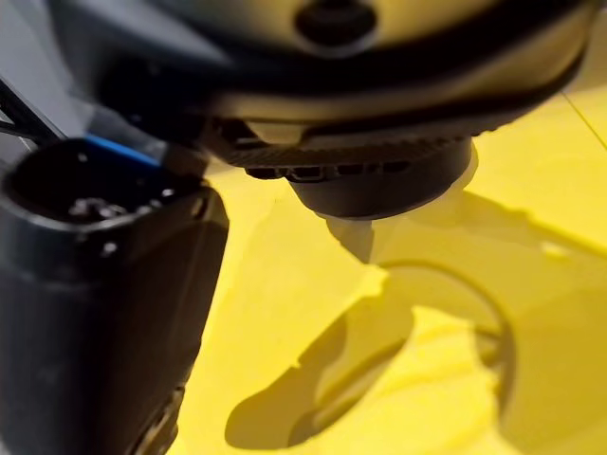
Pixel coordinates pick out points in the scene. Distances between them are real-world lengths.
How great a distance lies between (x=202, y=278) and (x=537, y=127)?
24.1 cm

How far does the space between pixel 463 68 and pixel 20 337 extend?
81 millimetres

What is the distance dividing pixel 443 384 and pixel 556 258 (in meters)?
0.081

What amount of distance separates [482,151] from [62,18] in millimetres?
223

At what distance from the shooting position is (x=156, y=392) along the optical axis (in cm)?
6.3

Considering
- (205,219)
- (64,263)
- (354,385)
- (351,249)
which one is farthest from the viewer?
(351,249)

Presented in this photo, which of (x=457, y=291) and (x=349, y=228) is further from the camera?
(x=349, y=228)

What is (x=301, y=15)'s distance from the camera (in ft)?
0.128

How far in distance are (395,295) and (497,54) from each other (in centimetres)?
12.2

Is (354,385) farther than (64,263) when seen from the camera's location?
Yes

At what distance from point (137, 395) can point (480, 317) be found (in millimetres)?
134

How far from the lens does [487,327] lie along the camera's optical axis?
0.127m

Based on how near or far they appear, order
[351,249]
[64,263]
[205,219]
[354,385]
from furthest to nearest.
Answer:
[351,249] > [354,385] > [205,219] > [64,263]

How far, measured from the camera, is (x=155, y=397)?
63mm

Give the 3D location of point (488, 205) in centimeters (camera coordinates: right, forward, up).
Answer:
(10.2, 16.5, 1.7)

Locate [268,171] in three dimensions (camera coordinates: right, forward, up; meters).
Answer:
(-0.012, 0.081, 0.018)

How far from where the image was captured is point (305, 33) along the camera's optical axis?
0.131 feet

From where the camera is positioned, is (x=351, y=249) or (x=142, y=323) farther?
(x=351, y=249)

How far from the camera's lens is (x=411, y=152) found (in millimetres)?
66

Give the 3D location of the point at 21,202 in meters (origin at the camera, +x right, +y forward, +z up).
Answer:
(-0.043, 0.040, 0.005)

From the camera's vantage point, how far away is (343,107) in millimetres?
50

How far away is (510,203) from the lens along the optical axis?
0.161 m

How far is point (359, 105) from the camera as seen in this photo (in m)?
0.049
